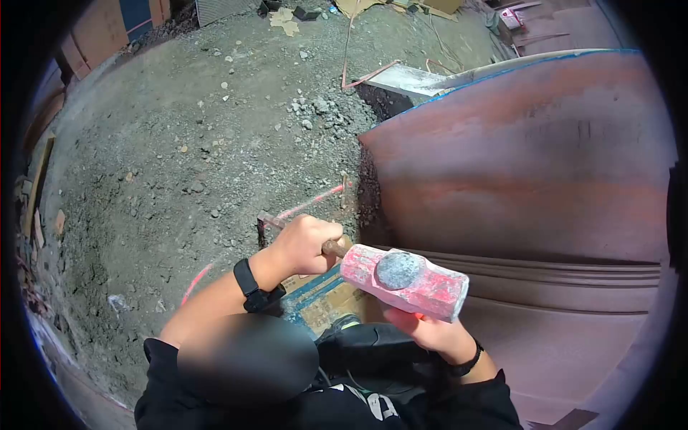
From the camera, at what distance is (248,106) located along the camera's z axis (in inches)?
19.66

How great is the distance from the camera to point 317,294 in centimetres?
60.9

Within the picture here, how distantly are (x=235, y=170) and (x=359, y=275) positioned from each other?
0.461m

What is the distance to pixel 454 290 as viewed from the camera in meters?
0.137

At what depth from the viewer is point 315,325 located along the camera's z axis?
616 mm

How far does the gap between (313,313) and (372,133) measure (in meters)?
0.544

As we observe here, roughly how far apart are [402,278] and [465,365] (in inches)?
8.61

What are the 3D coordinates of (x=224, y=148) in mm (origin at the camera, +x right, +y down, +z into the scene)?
(-317, -177, 476)

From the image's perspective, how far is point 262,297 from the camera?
259 millimetres

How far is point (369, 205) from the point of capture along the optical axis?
2.214 feet

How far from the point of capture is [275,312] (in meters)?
0.548

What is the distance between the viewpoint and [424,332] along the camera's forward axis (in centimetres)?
19.7

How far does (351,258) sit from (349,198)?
46.6 cm

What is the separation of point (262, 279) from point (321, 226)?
0.102 metres

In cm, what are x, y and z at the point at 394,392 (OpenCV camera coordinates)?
(8.7, 33.8, 32.1)

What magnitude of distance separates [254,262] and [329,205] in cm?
37.3

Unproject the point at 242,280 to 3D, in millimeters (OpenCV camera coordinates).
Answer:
(-133, 77, 245)

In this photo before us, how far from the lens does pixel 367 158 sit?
2.050 ft
